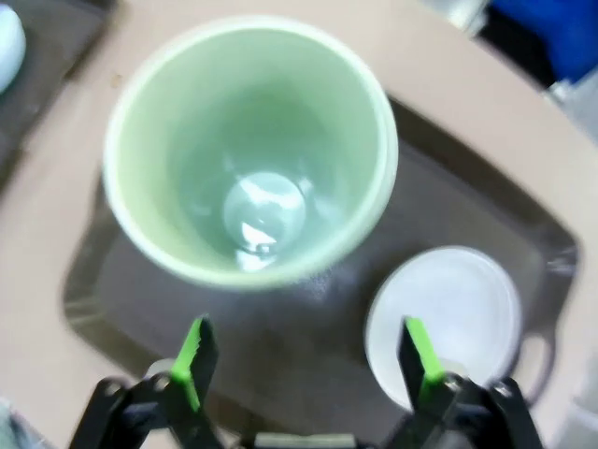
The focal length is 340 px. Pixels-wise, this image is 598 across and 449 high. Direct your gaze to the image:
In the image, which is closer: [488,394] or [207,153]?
[488,394]

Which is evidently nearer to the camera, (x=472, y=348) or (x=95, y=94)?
(x=472, y=348)

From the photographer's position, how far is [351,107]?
11.6cm

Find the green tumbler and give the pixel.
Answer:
(248,151)

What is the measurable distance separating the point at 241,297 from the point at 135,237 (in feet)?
0.54

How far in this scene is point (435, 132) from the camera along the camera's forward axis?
0.811ft

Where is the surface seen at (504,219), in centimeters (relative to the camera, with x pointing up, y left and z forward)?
(1.1, -18.1, 27.0)

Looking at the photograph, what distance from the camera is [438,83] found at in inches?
10.99

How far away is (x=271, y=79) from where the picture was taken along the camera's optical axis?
5.21 inches

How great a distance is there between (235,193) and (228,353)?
0.12 meters

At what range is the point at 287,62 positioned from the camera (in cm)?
12.0

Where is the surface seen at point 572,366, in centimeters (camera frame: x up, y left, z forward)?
(-14.9, -29.6, 26.9)

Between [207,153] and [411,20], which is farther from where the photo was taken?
[411,20]

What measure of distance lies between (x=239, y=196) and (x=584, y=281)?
0.36m

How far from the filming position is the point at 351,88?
10.9cm

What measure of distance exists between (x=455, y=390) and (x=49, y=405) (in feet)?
1.14

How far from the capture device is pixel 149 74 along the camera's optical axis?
9.8cm

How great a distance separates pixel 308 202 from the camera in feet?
0.78
